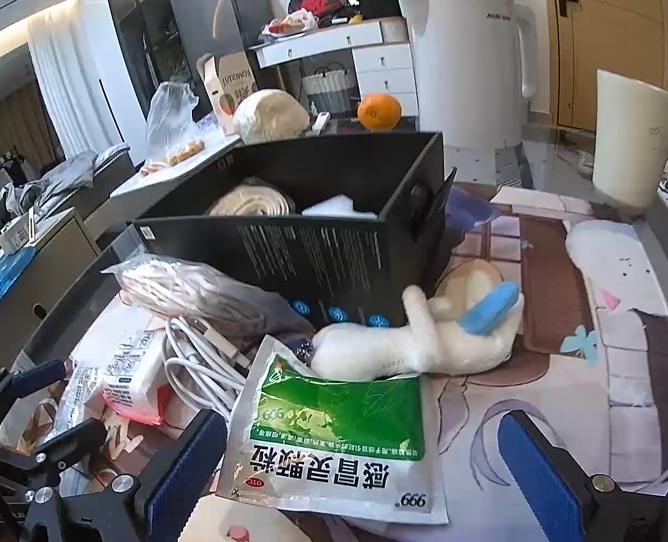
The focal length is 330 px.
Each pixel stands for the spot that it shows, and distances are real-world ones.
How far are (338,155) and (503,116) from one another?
25.4 centimetres

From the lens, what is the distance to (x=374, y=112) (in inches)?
17.23

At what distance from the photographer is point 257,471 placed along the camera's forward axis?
0.10 meters

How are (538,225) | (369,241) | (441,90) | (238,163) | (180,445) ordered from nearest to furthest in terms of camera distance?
(180,445) < (369,241) < (538,225) < (238,163) < (441,90)

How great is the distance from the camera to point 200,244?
0.17 meters

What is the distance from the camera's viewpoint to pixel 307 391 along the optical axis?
123 millimetres

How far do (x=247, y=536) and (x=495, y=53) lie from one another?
0.47 m

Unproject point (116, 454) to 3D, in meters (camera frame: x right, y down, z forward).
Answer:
(-0.131, 0.099, 0.140)

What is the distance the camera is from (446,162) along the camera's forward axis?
1.110ft

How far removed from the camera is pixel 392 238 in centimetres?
12.6

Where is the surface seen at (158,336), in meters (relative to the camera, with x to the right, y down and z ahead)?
(-0.104, 0.035, 0.173)

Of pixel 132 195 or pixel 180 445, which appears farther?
pixel 132 195

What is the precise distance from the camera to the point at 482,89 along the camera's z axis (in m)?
0.32

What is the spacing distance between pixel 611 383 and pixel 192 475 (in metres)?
0.18

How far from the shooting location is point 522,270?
0.18 m

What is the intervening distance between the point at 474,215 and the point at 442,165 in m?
0.06

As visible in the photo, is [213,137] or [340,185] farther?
[213,137]

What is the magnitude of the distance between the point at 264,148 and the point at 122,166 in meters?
1.89

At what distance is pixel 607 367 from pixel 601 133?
0.745 ft

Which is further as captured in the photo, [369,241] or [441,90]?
[441,90]

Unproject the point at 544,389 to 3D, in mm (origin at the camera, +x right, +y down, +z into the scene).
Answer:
(97, 52, 122)

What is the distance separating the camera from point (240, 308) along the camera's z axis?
146mm

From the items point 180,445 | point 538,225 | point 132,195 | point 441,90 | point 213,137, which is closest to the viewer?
point 180,445
